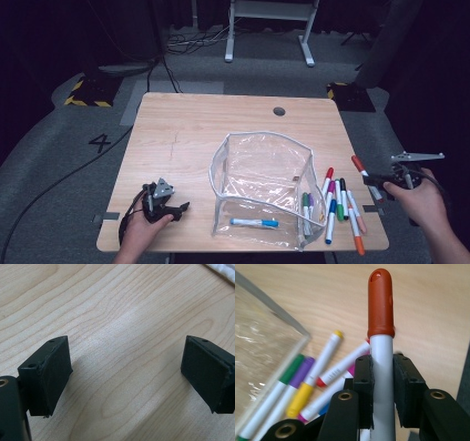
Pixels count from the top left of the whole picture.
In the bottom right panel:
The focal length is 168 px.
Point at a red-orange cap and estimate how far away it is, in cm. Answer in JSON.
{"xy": [381, 331], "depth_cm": 10.7}
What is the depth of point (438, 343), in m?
0.242
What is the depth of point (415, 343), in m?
0.246
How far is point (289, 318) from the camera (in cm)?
22.1
